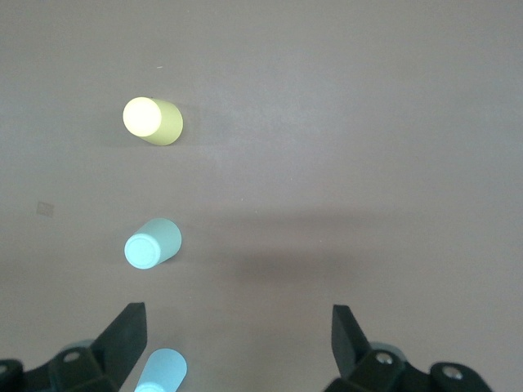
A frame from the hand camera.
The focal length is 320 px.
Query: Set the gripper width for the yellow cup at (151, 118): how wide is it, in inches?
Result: 2.4
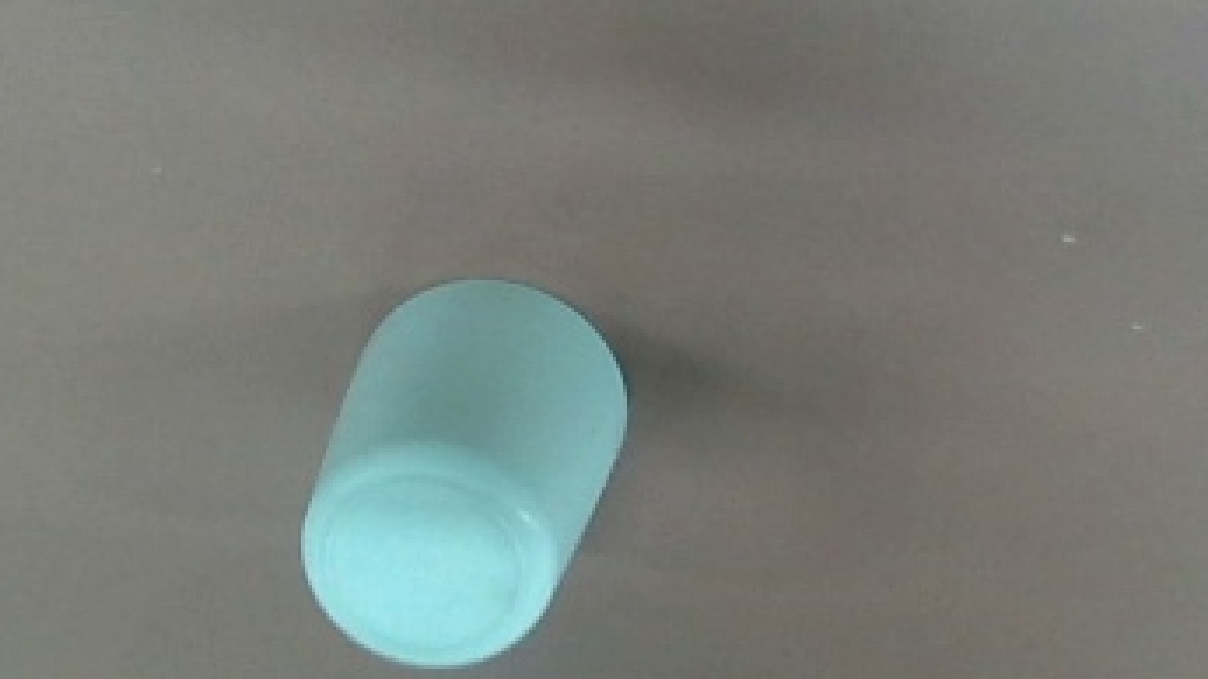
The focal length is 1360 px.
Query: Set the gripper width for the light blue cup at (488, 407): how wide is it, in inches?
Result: 2.4
